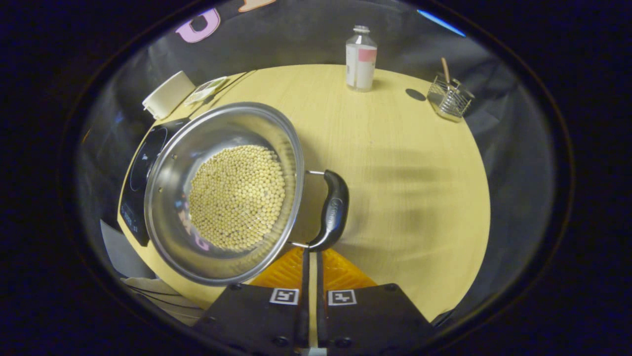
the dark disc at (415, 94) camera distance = 28.5 centimeters.
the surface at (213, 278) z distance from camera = 11.3 centimeters.
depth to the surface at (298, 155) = 14.3 centimeters.
